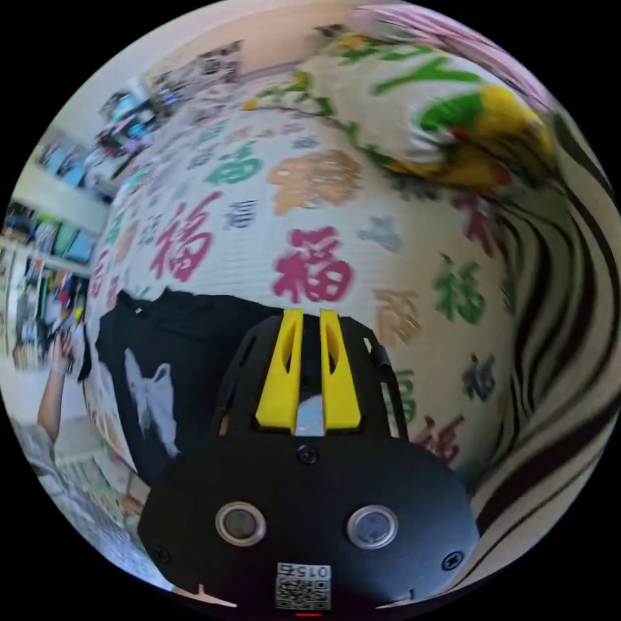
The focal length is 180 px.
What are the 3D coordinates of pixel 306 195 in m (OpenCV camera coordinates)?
(-0.003, -0.192, 0.260)

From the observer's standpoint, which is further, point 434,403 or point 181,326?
point 181,326

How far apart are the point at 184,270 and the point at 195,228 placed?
86 millimetres

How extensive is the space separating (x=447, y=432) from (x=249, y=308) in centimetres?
36.3

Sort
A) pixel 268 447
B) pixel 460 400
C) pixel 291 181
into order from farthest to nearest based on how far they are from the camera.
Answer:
pixel 291 181
pixel 460 400
pixel 268 447

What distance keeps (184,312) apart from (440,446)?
0.479 m

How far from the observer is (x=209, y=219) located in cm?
28.2

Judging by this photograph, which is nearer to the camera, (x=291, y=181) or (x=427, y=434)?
(x=427, y=434)

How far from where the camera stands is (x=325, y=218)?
0.250m

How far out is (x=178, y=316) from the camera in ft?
0.892

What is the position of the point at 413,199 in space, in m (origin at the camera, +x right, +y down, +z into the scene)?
(0.171, -0.187, 0.235)

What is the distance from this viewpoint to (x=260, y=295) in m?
0.252

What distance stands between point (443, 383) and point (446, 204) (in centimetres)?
29.2

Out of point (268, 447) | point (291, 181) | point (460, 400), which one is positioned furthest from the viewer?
point (291, 181)

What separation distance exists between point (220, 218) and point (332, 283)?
232 millimetres

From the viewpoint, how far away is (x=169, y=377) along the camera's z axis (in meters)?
0.269

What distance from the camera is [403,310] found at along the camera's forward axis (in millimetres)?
225

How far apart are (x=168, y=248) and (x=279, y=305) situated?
282 mm

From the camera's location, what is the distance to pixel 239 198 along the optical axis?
27.8 cm

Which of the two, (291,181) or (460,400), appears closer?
(460,400)

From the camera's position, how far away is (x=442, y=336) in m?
0.215

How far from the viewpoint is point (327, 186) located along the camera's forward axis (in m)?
0.256

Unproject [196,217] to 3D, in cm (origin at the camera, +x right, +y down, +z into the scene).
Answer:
(-22.2, -19.2, 29.0)
